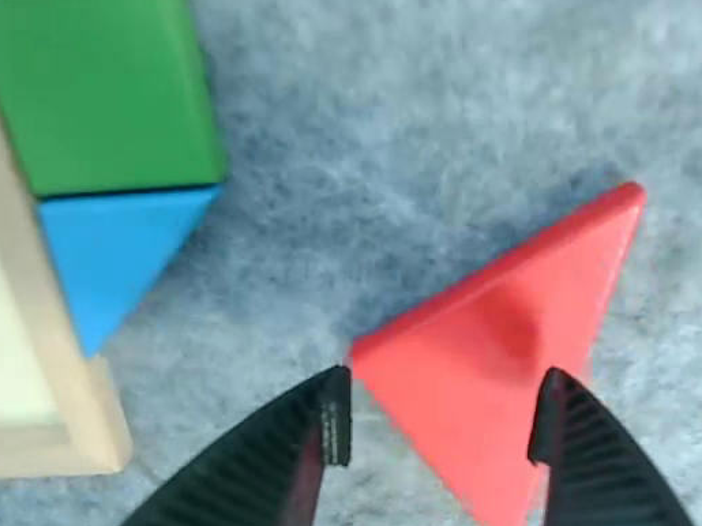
the spot at pixel (23,214) depth from viewpoint: 12.2 centimeters
the spot at pixel (145,251) camera distance: 12.2 centimeters
estimated depth of the red triangle at (498,352): 12.7 centimeters
viewer distance to the spot at pixel (466,465): 13.9 centimeters
depth to the spot at pixel (323,143): 11.9 centimeters
the spot at pixel (158,292) vs the spot at pixel (316,74) nearer: the spot at pixel (316,74)
